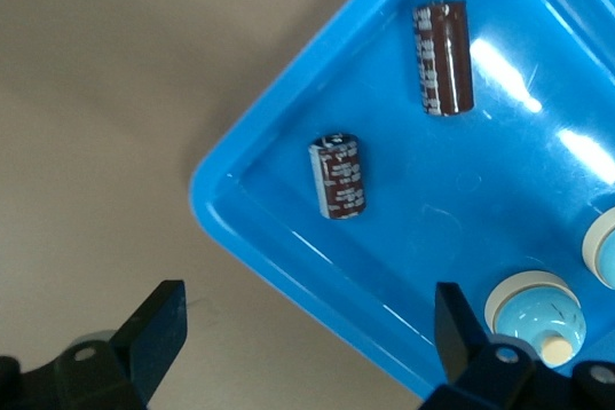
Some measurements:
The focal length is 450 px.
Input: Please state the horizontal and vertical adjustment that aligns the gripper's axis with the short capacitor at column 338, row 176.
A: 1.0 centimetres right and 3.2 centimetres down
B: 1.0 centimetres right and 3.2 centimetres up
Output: B
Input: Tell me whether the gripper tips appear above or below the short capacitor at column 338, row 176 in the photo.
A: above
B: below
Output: B
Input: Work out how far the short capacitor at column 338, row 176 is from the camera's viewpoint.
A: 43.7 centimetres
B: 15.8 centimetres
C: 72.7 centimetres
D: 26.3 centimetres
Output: D
